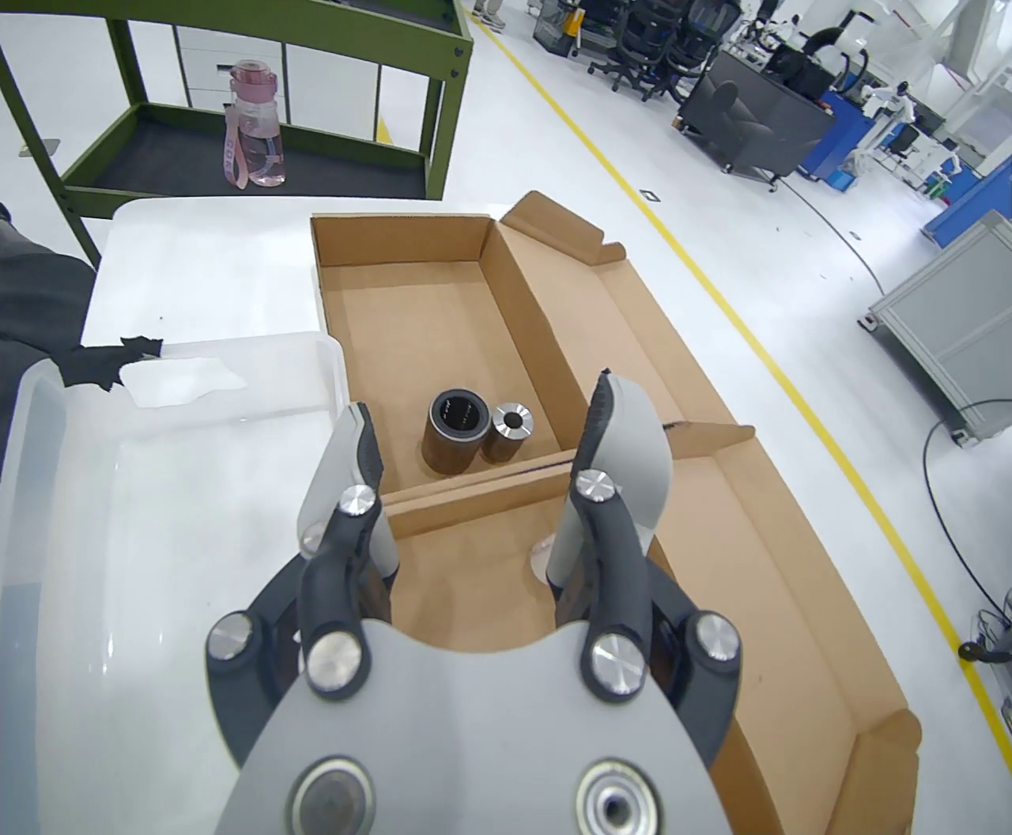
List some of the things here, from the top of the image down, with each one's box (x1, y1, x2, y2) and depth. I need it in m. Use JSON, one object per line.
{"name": "black office chair", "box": [587, 0, 683, 93], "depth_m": 2.933}
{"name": "black office chair", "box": [642, 0, 742, 103], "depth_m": 2.926}
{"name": "green metal cart", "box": [0, 0, 473, 266], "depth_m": 0.740}
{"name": "pink water bottle", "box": [224, 59, 285, 188], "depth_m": 0.734}
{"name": "brown cardboard box", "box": [312, 193, 919, 835], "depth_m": 0.423}
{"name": "black metal cylinder", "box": [421, 389, 490, 475], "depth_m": 0.335}
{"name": "silver metal cylinder", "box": [481, 402, 534, 463], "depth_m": 0.355}

